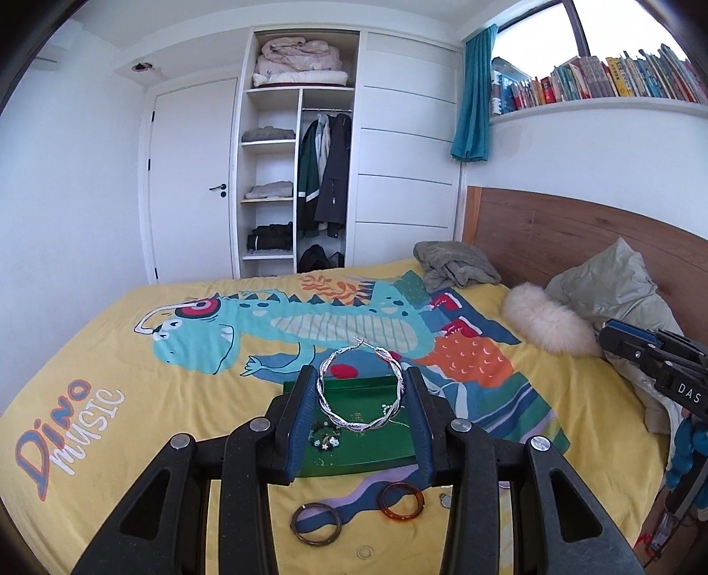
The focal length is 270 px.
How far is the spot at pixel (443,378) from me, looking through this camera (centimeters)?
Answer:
Around 62.1 cm.
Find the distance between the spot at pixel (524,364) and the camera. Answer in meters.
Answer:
Around 0.562 m.
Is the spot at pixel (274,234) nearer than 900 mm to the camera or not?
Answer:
No.
